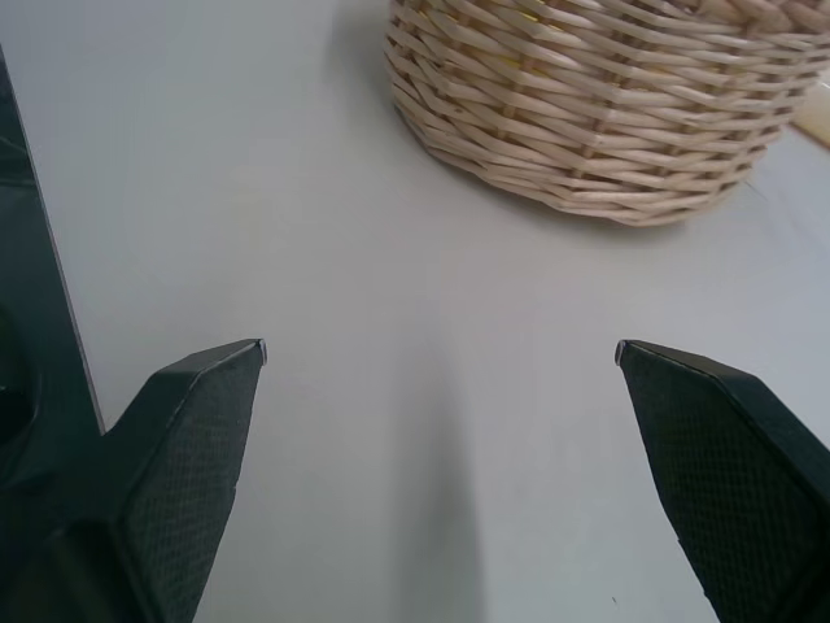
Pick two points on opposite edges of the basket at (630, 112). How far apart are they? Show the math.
Real size ≈ 17.0 cm
Endpoints: (401, 112), (793, 112)
Apparent size = 793 - 401 = 392 px
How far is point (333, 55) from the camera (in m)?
0.282
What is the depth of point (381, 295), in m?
0.184
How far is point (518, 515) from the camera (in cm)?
14.4
